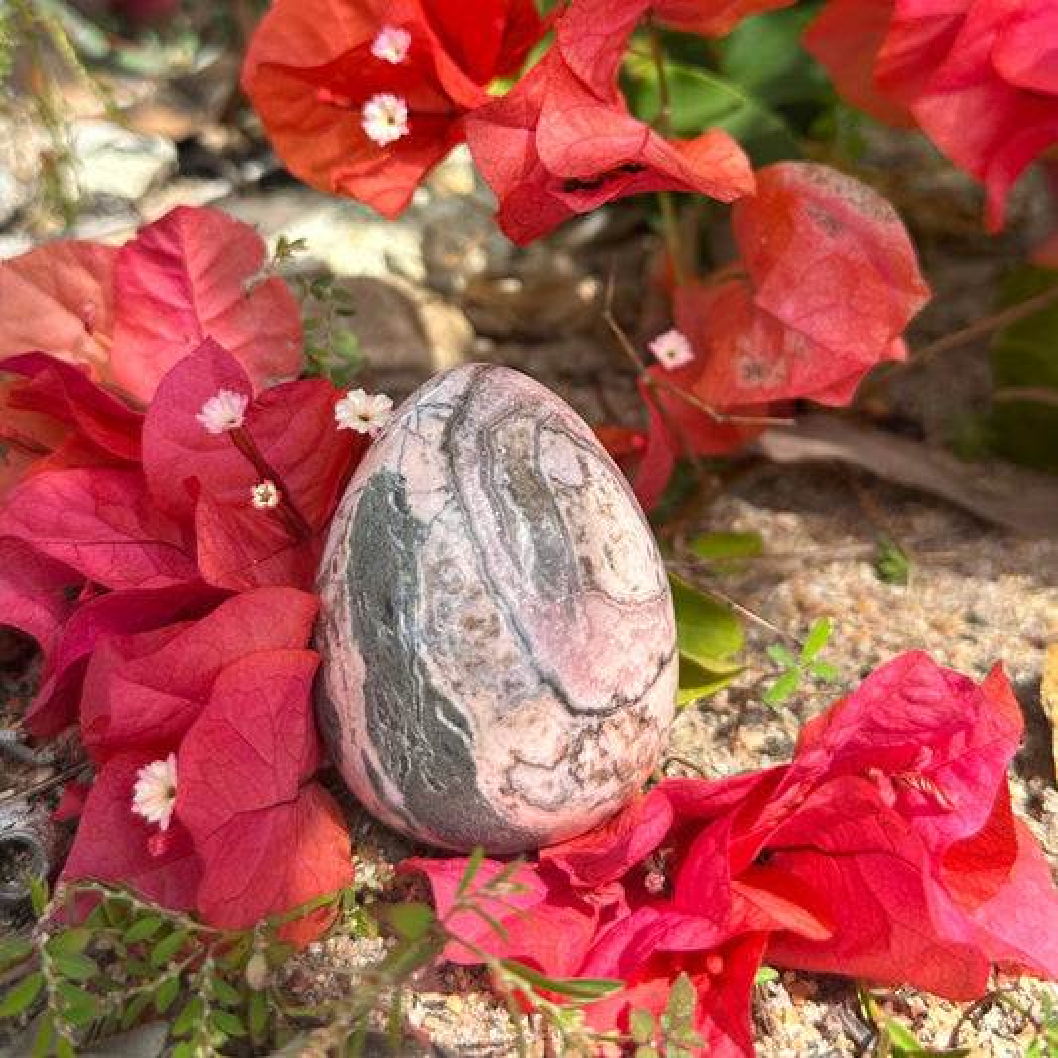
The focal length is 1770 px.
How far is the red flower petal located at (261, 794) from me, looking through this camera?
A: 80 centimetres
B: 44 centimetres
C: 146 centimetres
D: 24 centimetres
D
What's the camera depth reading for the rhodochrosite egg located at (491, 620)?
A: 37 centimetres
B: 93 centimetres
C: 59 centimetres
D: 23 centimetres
D
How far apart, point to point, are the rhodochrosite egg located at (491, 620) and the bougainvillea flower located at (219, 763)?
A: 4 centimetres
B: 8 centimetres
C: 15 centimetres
A
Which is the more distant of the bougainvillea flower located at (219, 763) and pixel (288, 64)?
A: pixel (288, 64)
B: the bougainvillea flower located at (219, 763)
A
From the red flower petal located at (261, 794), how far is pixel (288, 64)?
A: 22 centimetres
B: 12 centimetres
B
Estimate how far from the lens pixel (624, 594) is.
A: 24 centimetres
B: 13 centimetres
A
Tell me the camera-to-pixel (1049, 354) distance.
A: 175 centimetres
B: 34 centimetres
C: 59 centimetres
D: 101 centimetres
B
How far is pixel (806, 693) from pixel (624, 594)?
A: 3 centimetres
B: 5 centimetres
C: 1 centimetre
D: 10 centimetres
B
